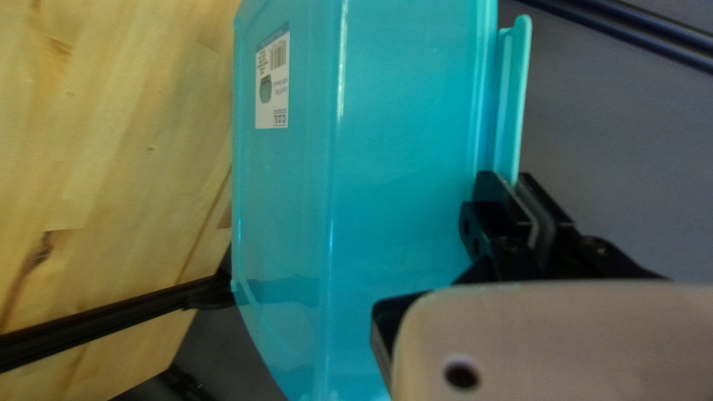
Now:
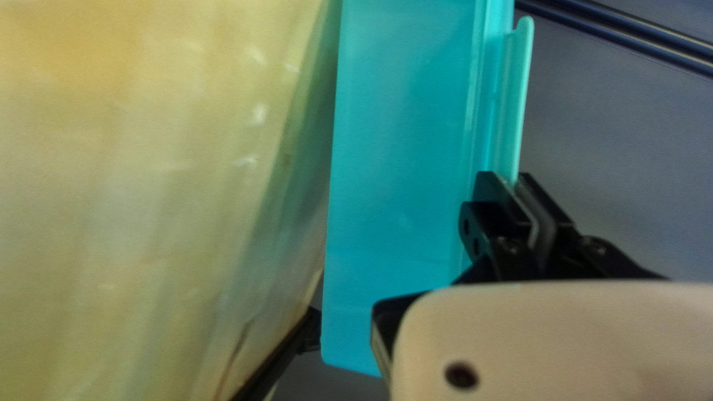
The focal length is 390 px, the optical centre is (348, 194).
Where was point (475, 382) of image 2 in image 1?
on the gripper
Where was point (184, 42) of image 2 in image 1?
out of view
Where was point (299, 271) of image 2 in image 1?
[172, 213]
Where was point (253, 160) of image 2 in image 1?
out of view
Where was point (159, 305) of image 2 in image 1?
out of view
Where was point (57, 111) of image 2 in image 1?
out of view
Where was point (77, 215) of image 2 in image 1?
out of view
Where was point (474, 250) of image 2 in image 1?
on the gripper
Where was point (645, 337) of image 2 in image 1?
on the gripper
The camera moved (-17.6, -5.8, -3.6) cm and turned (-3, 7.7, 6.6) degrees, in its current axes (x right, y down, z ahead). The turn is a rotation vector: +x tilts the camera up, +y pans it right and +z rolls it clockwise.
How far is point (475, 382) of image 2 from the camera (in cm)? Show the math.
Match in image 1: it moves with the camera, so can't triangulate
Depth ≈ 6.9 cm
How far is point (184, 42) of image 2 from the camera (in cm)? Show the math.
Match in image 1: out of view, so can't triangulate
Depth ≈ 11.9 cm
